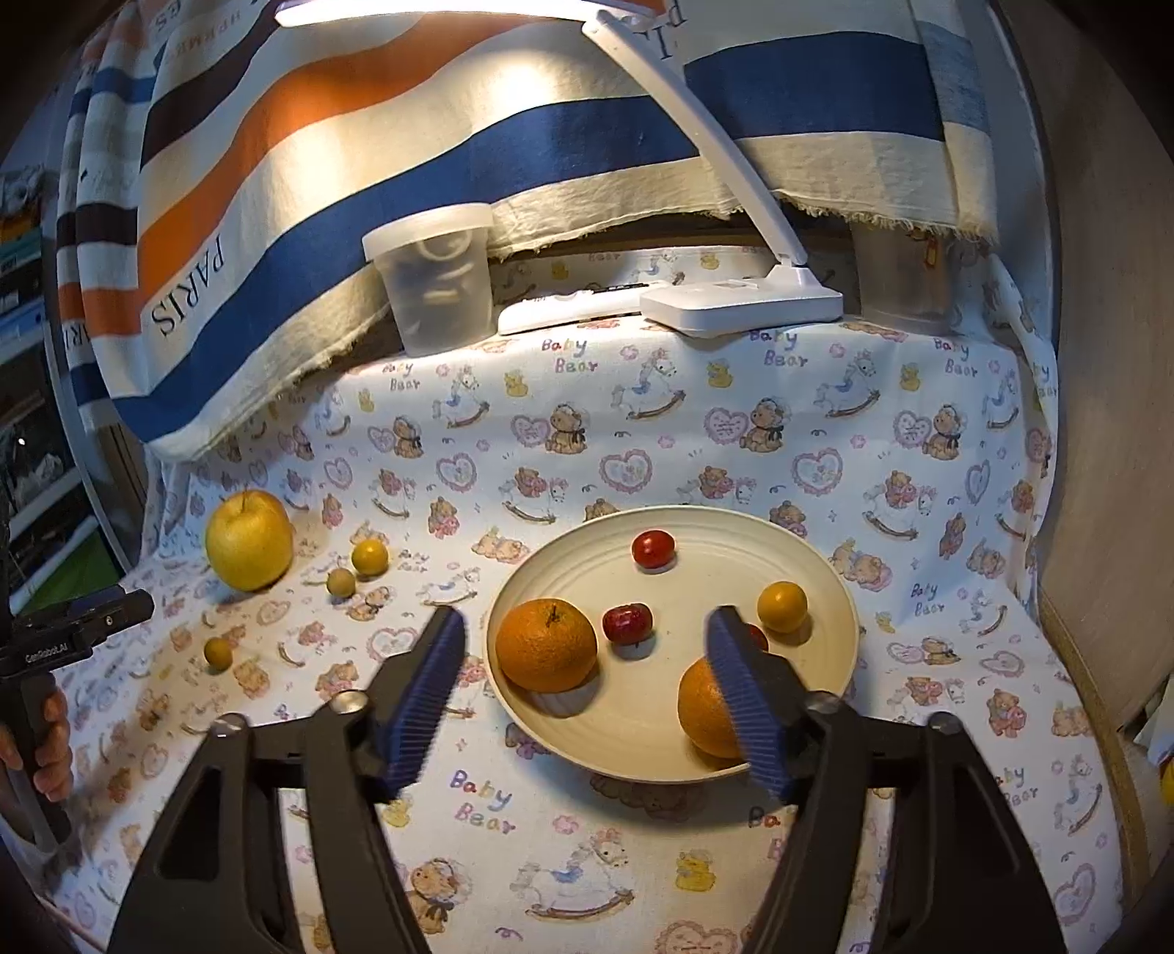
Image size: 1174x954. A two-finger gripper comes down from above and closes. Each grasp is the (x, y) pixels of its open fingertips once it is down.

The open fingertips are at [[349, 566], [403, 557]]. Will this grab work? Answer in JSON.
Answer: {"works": true}

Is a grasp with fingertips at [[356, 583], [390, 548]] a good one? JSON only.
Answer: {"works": false, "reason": "blocked"}

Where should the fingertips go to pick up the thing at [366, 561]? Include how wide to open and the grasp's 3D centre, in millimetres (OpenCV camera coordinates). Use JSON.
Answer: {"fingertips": [[348, 571], [400, 559]], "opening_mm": 46, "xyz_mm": [-167, 55, 321]}

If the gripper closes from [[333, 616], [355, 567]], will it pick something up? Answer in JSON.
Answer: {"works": false, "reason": "blocked"}

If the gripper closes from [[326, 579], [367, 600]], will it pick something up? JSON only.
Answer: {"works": true}

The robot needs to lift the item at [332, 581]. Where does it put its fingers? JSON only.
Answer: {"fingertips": [[313, 592], [376, 589]]}

